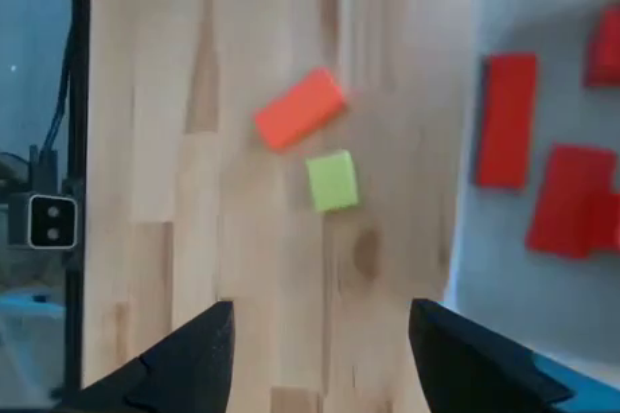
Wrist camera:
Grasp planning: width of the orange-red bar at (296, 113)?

Approximately 0.031 m.

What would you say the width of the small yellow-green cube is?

Approximately 0.031 m.

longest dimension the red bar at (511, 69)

Approximately 0.075 m.

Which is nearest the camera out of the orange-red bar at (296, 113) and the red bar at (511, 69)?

The red bar.

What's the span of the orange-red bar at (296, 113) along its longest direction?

Approximately 0.060 m.

